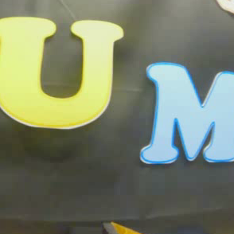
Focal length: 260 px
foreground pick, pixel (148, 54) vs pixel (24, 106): pixel (24, 106)
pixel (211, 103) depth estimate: 759 millimetres
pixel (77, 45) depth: 674 millimetres
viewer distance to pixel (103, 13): 690 millimetres
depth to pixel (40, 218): 638 millimetres
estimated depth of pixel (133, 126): 697 millimetres
